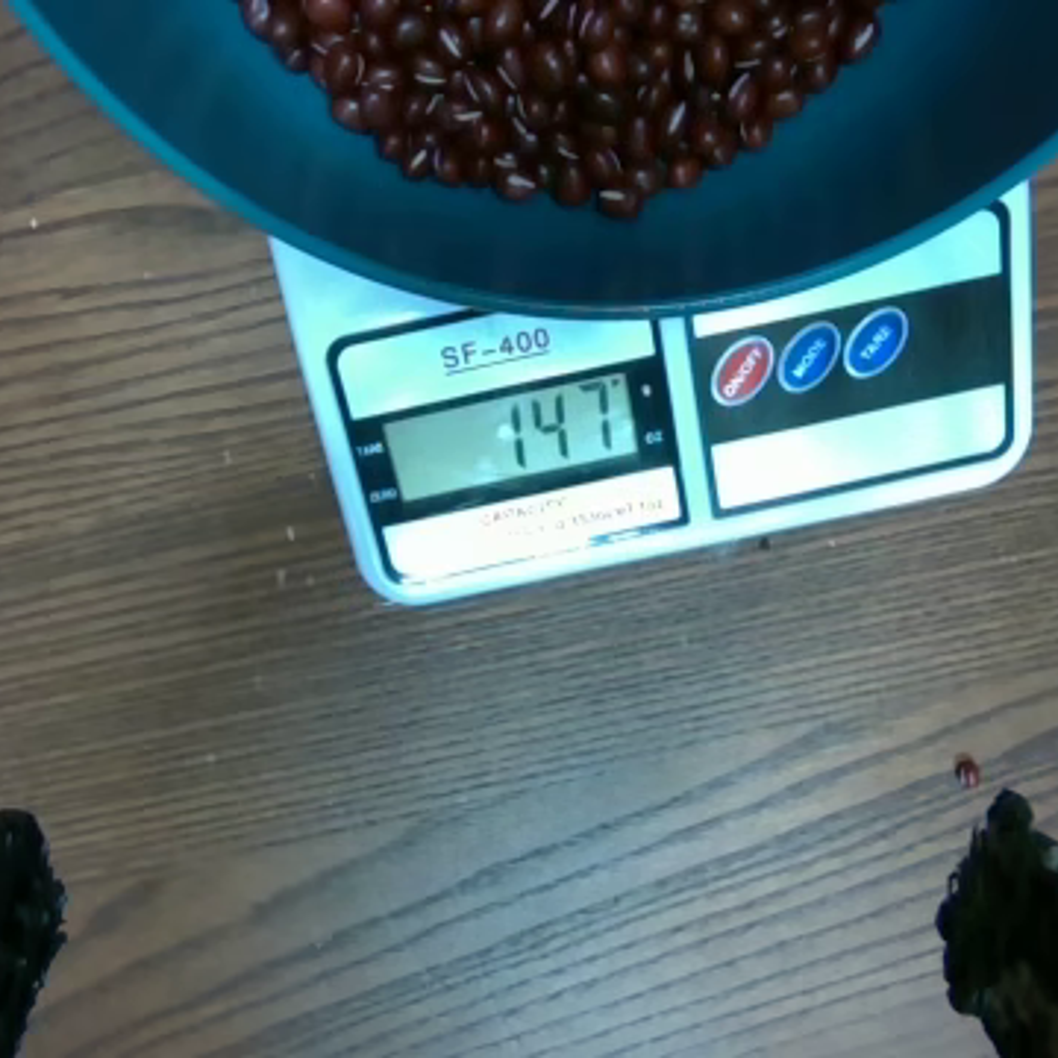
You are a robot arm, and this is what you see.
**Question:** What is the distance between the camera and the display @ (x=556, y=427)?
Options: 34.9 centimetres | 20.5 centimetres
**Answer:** 20.5 centimetres

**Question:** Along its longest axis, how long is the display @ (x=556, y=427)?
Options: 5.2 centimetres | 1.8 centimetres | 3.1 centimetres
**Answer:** 5.2 centimetres

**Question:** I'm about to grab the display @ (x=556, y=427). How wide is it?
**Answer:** 1.7 centimetres

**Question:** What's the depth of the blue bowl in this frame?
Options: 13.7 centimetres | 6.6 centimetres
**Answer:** 13.7 centimetres

